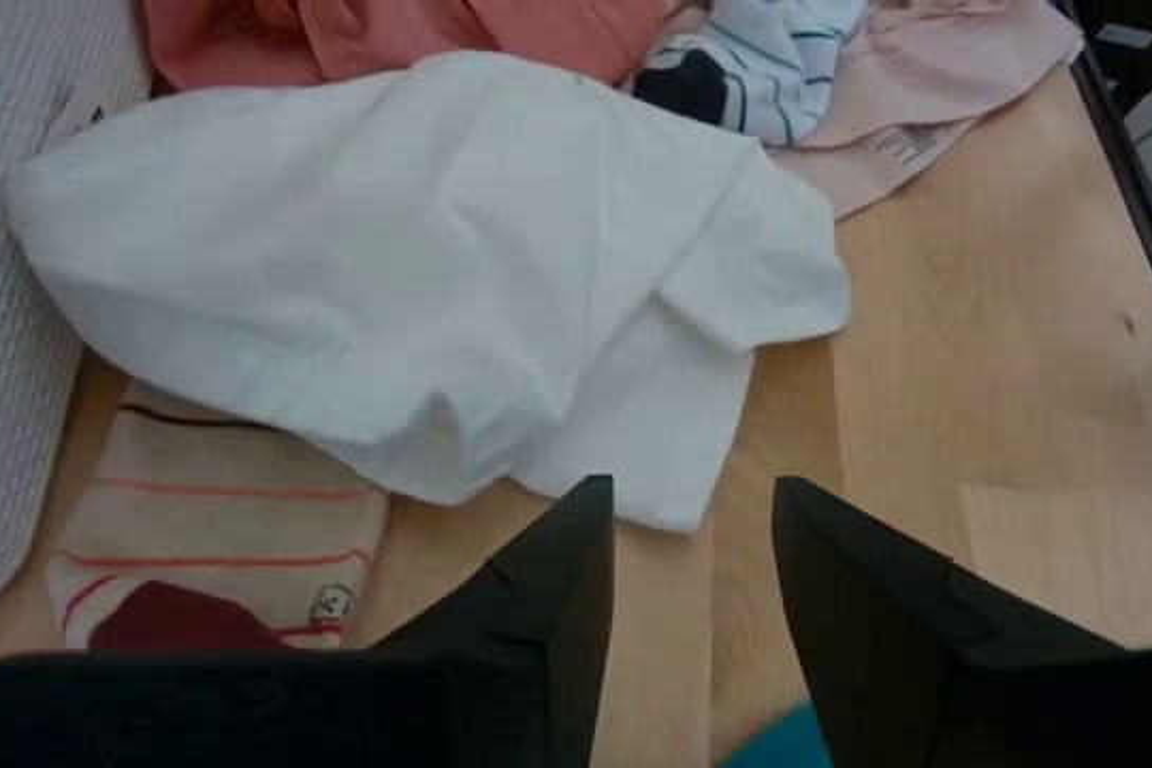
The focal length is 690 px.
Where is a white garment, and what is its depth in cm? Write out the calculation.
Position in the image: (455, 265)
Edge pixels: (80, 135), (747, 378)
Size in pixels = √((747 − 80)² + (378 − 135)²) = 710 px
Actual size ≈ 19.5 cm
Depth = focal length × actual size ÷ size in pixels = 690 × 19.5 ÷ 710 = 19.0 cm
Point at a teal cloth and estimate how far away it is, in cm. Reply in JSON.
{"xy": [788, 734], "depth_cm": 17.8}
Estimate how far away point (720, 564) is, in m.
0.203
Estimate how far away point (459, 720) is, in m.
0.038
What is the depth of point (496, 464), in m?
0.170
